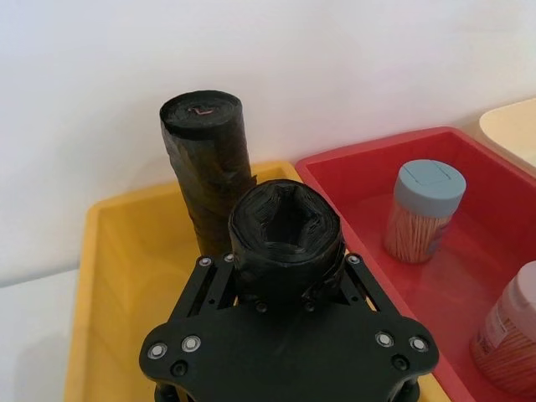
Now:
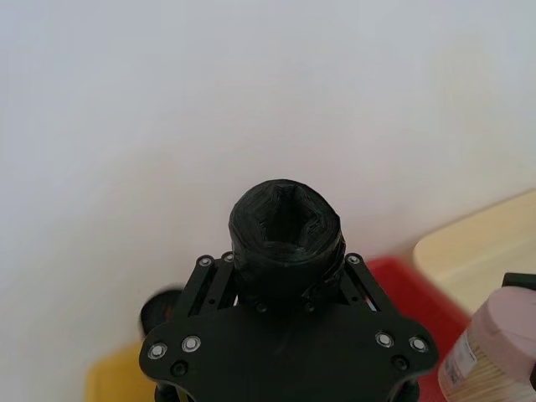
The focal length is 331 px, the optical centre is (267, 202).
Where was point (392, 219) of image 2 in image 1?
[462, 77]
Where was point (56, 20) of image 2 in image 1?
out of view
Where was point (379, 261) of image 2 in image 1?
[435, 130]
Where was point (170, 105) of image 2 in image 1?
out of view
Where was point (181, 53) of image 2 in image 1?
out of view
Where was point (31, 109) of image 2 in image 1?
out of view
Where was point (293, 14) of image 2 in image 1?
out of view
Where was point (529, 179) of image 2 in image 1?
out of view
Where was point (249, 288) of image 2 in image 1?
on the gripper
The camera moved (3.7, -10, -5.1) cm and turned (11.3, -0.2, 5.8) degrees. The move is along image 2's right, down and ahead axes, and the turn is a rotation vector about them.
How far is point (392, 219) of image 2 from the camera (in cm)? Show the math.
Same point in image 1: (462, 77)
Lens distortion: small
With the camera's turn undone = (462, 77) rotated by (-11.3, 0.2, -5.8) degrees = (443, 129)
Shift in y = 129 - 219 = -90 px
Pixels from centre = 129 - 202 = -73 px
Depth = (focal length × move down - pixels from centre × move ahead) / shift = (331 × (-10) - (-73) × (-5.1)) / (-90) = (-3310 - 372.3) / (-90) = -3682.3 / (-90) = 40.9 cm
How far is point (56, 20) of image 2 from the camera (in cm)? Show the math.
Same point in image 1: out of view, so can't triangulate
Depth ≈ 20.0 cm
